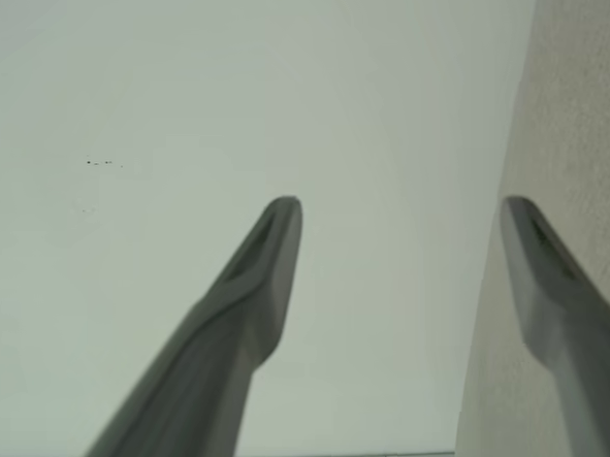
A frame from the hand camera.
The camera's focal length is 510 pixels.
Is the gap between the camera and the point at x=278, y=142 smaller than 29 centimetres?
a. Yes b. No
b
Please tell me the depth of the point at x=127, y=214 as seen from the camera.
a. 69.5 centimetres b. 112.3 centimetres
a
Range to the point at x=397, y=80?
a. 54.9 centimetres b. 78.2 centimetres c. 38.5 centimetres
a
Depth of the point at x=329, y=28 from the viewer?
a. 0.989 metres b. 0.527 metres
b
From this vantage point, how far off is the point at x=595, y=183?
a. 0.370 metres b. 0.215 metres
b
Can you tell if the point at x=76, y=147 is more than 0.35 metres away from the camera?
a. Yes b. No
a
